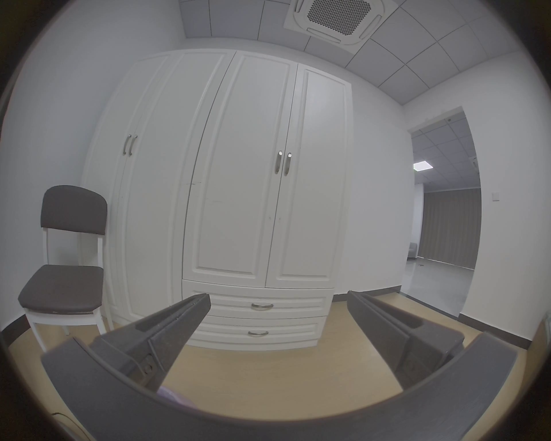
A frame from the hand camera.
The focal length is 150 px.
Query: Find the distance between pixel <310, 181> and the camera.
Result: about 710 mm
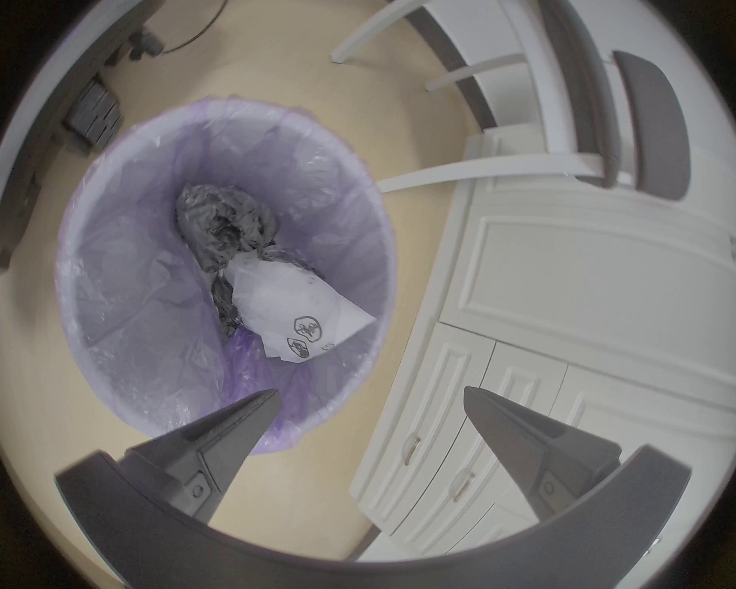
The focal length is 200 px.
Query: Find the distance between pixel <306, 471> and the camera.
Result: about 459 mm
